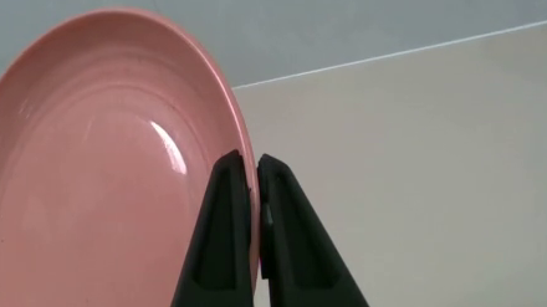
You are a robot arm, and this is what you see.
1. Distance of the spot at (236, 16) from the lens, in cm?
76.2 centimetres.
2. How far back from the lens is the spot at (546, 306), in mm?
349 millimetres.
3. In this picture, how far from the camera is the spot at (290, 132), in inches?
25.5 inches.
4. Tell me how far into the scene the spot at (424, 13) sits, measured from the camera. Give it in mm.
706 millimetres.
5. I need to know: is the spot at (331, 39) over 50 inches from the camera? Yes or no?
No.
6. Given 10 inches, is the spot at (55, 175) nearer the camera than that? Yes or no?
Yes.
